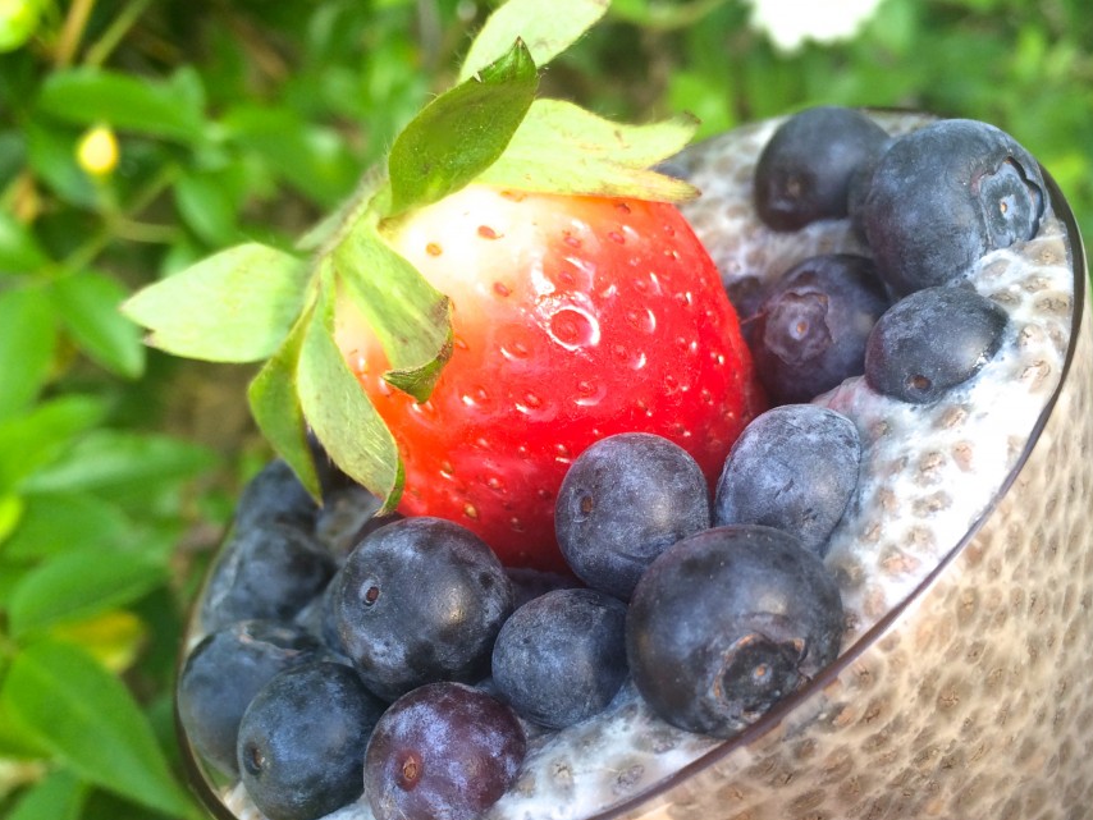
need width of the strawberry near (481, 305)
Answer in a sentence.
The strawberry near (481, 305) is approximately 4.0 cm in width.

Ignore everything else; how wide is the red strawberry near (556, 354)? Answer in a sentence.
The span of the red strawberry near (556, 354) from edge to edge is 3.2 cm.

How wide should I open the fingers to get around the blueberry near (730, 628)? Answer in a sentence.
From the image, the width of the blueberry near (730, 628) is estimated at 1.5 cm.

